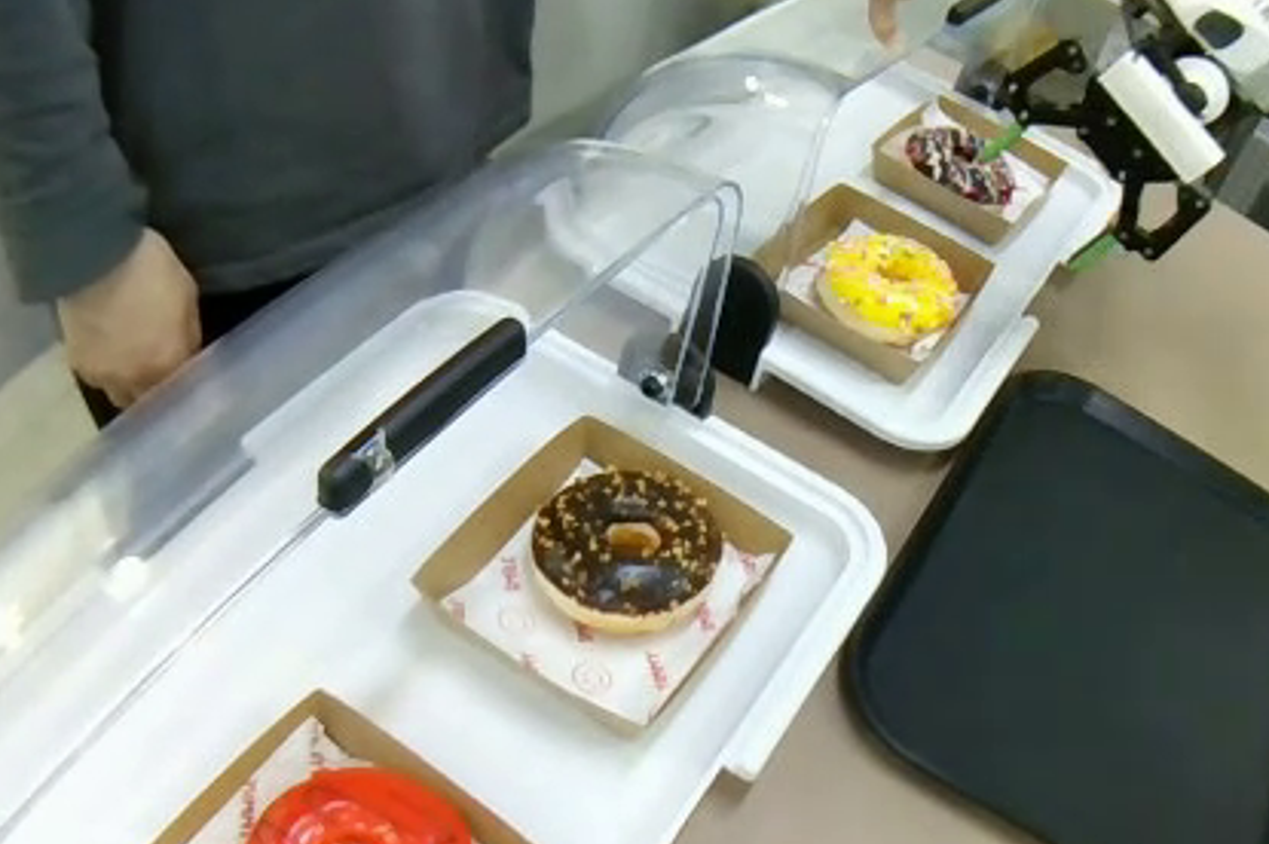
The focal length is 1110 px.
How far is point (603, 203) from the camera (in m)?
0.449
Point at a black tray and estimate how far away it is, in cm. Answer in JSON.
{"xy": [1087, 646], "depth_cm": 60.7}
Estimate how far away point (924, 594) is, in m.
0.598
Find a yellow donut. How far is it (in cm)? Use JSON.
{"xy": [891, 292], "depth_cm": 69.9}
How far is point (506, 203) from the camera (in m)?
0.443
